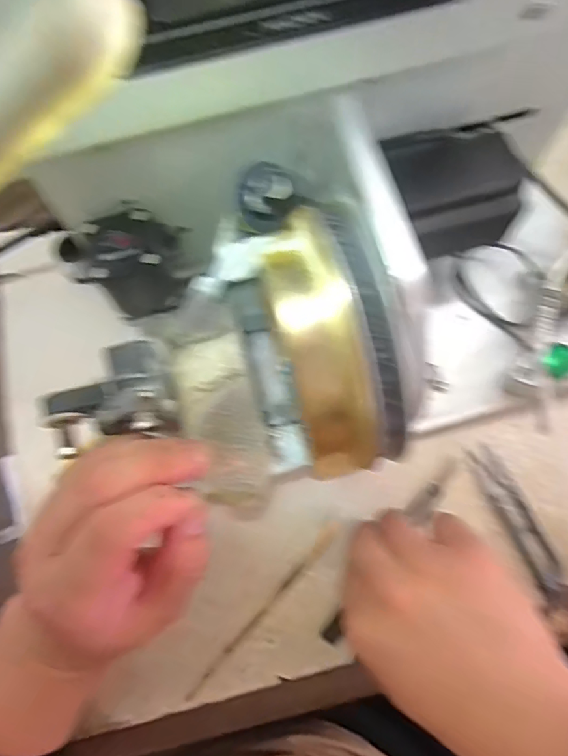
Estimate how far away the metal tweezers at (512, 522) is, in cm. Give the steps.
Edge pixels: (471, 449), (557, 594)
Real span across the view ≈ 11.7 cm
Span in pixels = √((557 − 471)² + (594 − 449)²) = 169 px
Focal length ≈ 520 px
Depth = focal length × real span ÷ span in pixels = 520 × 11.7 ÷ 169 = 36.0 cm
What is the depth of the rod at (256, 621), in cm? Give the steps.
Edge pixels: (337, 524), (187, 702)
Real span across the view ≈ 15.5 cm
Span in pixels = √((337 − 187)² + (702 − 524)²) = 233 px
Depth = focal length × real span ÷ span in pixels = 520 × 15.5 ÷ 233 = 34.6 cm
